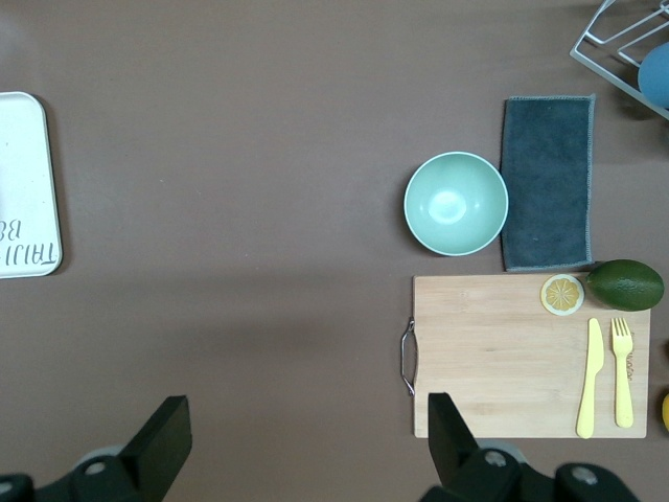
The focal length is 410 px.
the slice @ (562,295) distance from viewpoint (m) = 0.56
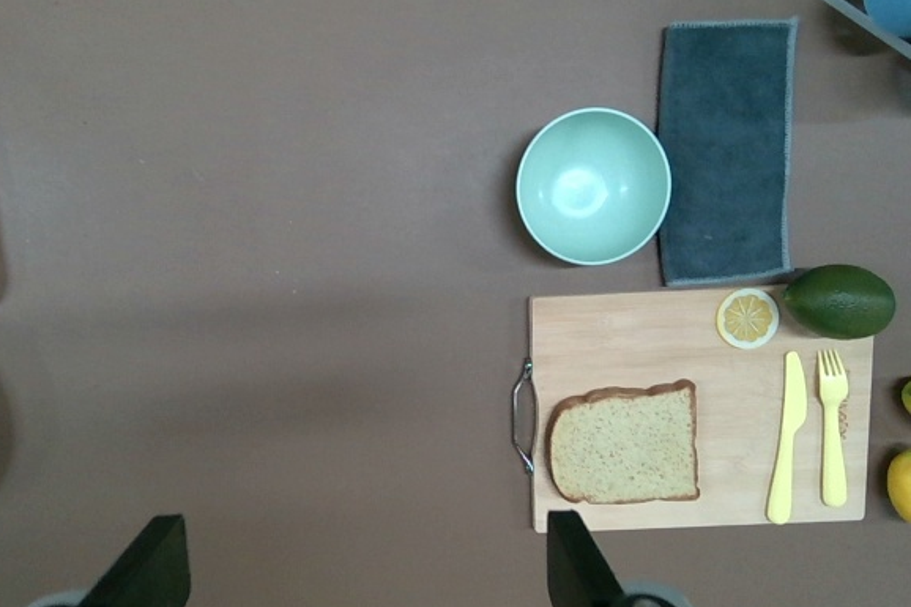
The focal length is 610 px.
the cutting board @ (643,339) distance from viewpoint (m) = 0.58
